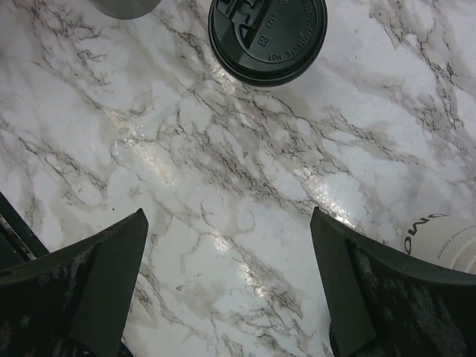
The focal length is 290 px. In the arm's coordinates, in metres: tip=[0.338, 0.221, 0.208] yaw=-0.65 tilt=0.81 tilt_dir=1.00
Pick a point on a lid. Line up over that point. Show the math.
Lid: pixel (266, 41)
Going straight down, the gripper lands at: (247, 186)
Offset right in the picture ≈ 0.021 m
Offset up in the picture ≈ 0.116 m
Picture right, in the arm's axes = (cos(yaw), sin(yaw)) = (cos(-0.65), sin(-0.65)) = (0.796, -0.605)
Picture up, in the arm's axes = (-sin(yaw), cos(yaw)) = (0.605, 0.796)
Move = offset right · picture right + offset up · picture up = 0.021 · (0.796, -0.605) + 0.116 · (0.605, 0.796) = (0.087, 0.080) m
New position = tip + move = (0.338, 0.221) + (0.087, 0.080) = (0.425, 0.301) m
Distance to move = √(0.087² + 0.080²) = 0.118 m
Already lined up (within 0.02 m)? 0.118 ≥ 0.02, so no
